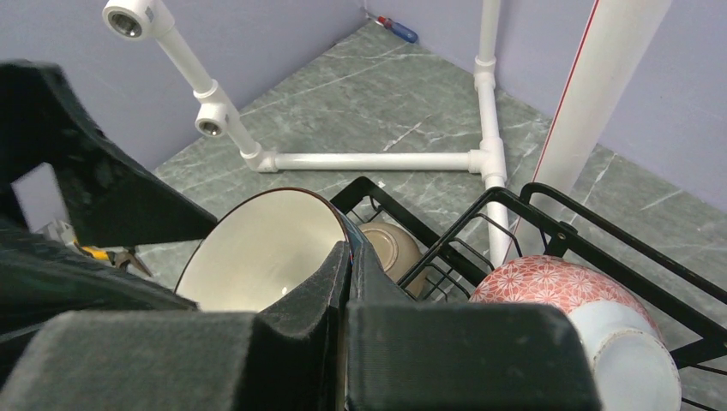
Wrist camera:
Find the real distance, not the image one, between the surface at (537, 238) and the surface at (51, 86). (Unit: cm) Measured in 3D, the distance from the surface at (537, 238) to the surface at (51, 86) is 29.5 cm.
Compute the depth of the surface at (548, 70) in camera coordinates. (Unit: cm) The surface at (548, 70) is at a depth of 54.4 cm.
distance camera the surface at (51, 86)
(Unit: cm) The distance between the lens and the surface at (51, 86) is 17.7 cm.
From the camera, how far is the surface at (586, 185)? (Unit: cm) The surface at (586, 185) sits 51.5 cm from the camera.
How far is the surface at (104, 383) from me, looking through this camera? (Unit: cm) Seen from the camera, the surface at (104, 383) lies at a depth of 3.0 cm.
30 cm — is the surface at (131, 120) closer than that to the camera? No
